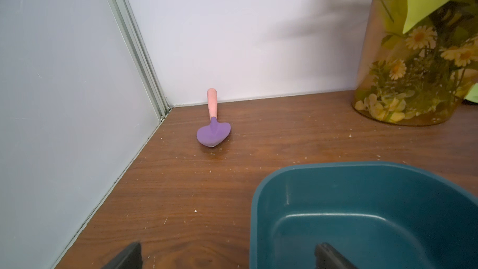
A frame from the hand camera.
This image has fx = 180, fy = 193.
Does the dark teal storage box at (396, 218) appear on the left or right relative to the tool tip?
right

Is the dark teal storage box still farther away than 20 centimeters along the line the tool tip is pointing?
no

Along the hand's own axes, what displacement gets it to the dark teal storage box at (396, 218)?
right by 17.9 centimeters, down by 5.9 centimeters, forward by 7.1 centimeters

